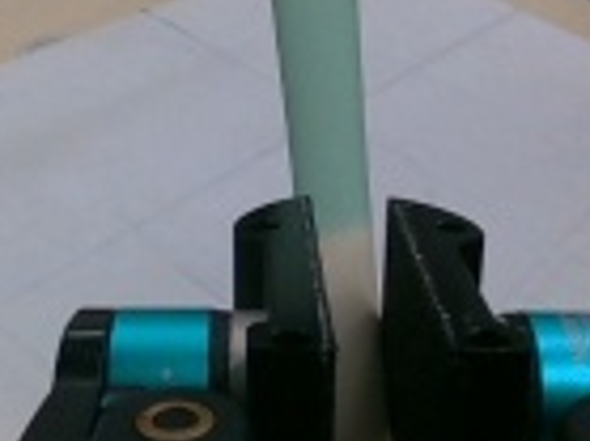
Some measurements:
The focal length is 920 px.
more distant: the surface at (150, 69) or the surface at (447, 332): the surface at (150, 69)
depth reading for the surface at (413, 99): 47.7 cm
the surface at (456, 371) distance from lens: 7.4 cm
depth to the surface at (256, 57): 48.5 cm
